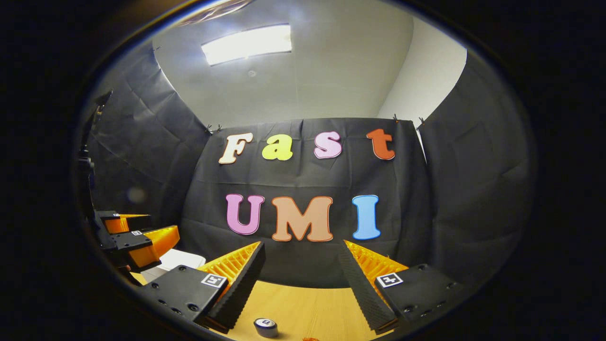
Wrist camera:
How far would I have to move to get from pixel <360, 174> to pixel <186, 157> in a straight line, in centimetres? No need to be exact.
roughly 139 centimetres
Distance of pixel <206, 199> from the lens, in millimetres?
The depth is 993 millimetres.
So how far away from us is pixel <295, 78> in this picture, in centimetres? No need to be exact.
It's about 210 centimetres away.
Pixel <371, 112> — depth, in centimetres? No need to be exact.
That's 285 centimetres.
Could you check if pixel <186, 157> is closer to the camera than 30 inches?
no
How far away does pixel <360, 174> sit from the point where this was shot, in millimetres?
It's 1002 millimetres away.
